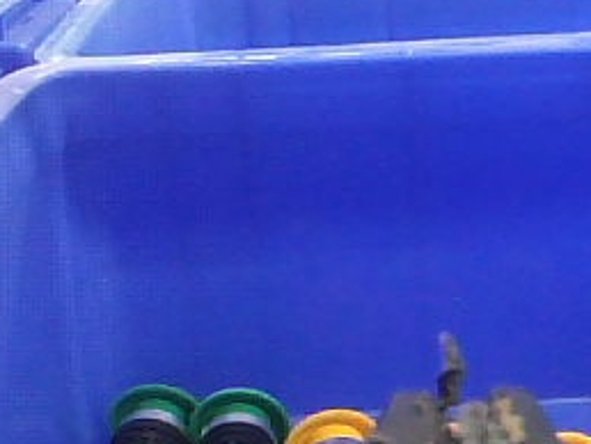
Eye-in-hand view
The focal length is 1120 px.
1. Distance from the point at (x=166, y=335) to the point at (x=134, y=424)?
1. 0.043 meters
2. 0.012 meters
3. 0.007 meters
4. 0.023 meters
1
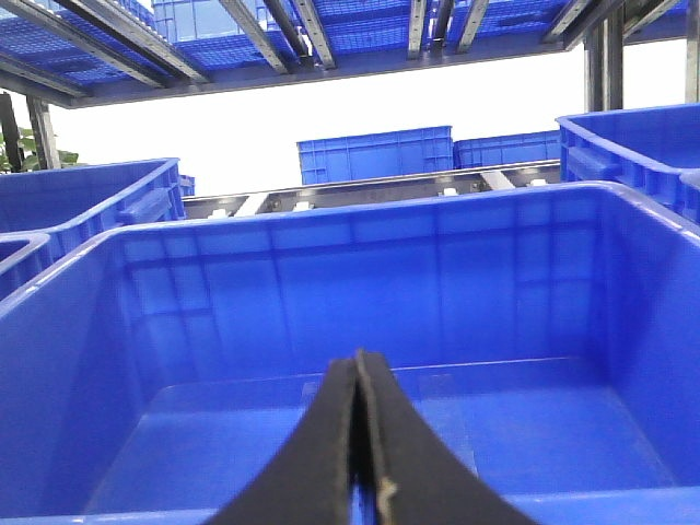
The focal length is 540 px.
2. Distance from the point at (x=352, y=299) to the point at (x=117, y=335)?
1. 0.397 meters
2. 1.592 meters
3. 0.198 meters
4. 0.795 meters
3
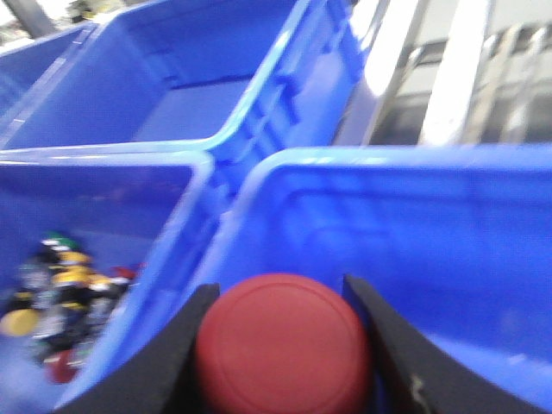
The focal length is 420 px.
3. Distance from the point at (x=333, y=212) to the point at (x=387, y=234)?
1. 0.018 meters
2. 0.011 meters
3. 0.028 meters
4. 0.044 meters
4
